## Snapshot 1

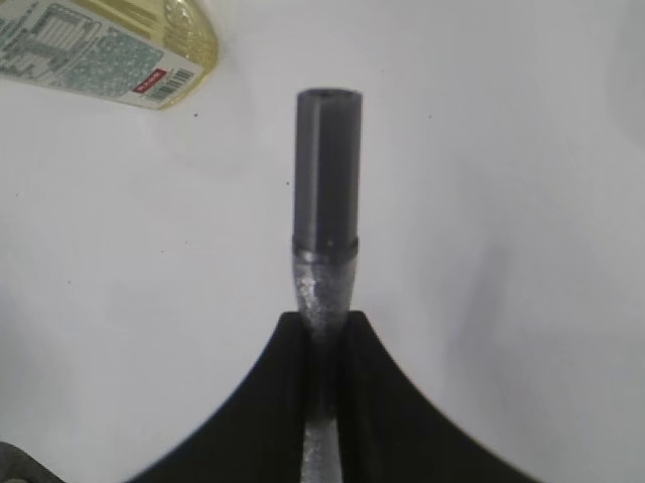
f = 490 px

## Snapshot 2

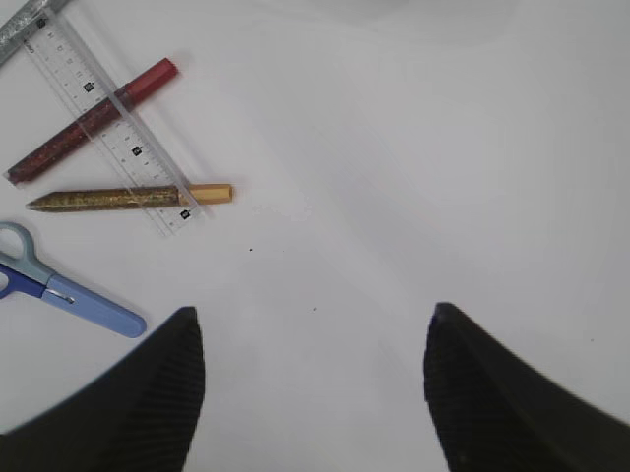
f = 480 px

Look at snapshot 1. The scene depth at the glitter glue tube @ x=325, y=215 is 0.094 m.
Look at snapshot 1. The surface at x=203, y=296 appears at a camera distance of 0.289 m.
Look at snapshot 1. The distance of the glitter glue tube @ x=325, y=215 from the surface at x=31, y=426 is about 0.346 m.
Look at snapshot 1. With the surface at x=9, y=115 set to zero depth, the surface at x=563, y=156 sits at -0.096 m.
